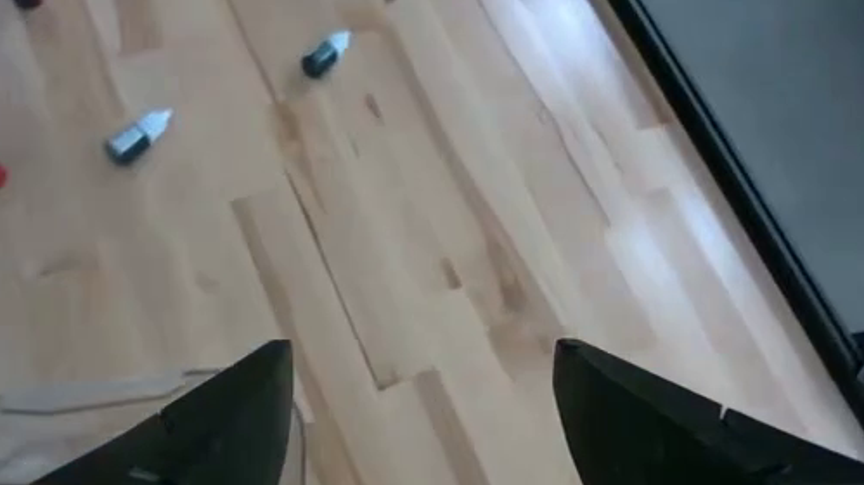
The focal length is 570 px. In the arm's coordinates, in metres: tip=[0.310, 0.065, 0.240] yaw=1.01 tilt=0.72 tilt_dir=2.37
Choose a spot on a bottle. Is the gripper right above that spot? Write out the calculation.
Bottle: pixel (130, 144)
Going straight down, the gripper lands at: (323, 442)
Gap right in the picture ≈ -0.132 m
Gap up in the picture ≈ 0.179 m
Picture right, in the arm's axes = (cos(yaw), sin(yaw)) = (cos(1.01), sin(1.01)) = (0.532, 0.847)
Picture up, in the arm's axes = (-sin(yaw), cos(yaw)) = (-0.847, 0.532)
Move = gap right * picture right + gap up * picture up = -0.132 * (0.532, 0.847) + 0.179 * (-0.847, 0.532) = (-0.222, -0.017) m
New position = tip + move = (0.310, 0.065) + (-0.222, -0.017) = (0.088, 0.048) m
Length of the move = sqrt((-0.222)^2 + (-0.017)^2) = 0.223 m
Lined up (within 0.02 m)? 0.223 >= 0.02, so no
